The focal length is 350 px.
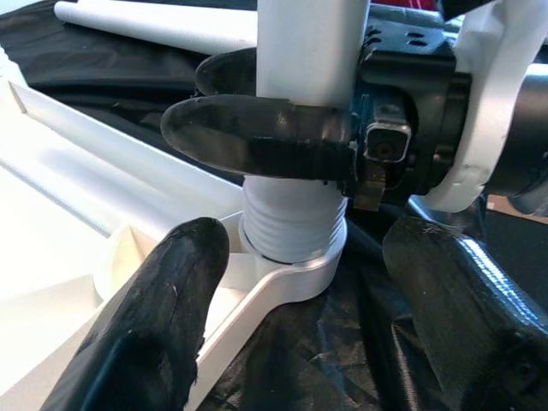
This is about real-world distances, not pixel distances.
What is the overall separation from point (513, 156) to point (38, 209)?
25.0cm

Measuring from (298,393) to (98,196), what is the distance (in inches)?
6.43

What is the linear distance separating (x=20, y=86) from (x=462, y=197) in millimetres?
317

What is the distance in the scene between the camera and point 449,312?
0.070 metres

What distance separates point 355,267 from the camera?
18.9 centimetres

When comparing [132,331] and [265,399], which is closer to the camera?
[132,331]

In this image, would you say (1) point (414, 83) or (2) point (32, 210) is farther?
(2) point (32, 210)

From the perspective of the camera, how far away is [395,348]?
0.156 m

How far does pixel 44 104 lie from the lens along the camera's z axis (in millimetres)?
257

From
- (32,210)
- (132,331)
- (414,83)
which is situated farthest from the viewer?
(32,210)

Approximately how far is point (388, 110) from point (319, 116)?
0.058 feet

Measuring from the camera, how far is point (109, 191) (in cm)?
21.8

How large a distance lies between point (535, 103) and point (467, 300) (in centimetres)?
6.7

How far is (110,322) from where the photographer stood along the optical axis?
5.9 cm

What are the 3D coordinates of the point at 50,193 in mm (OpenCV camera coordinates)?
(-149, -7, 227)

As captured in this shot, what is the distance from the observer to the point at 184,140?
3.93 inches

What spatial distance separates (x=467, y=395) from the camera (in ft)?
0.211

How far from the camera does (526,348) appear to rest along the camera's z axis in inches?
2.18

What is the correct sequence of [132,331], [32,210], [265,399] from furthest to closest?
[32,210] > [265,399] > [132,331]

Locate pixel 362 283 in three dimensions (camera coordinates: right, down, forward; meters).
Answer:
(0.044, 0.041, 0.181)

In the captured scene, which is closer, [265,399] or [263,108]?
[263,108]

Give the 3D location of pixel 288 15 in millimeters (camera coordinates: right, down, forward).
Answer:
(3, -53, 96)

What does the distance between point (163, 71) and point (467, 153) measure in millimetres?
314
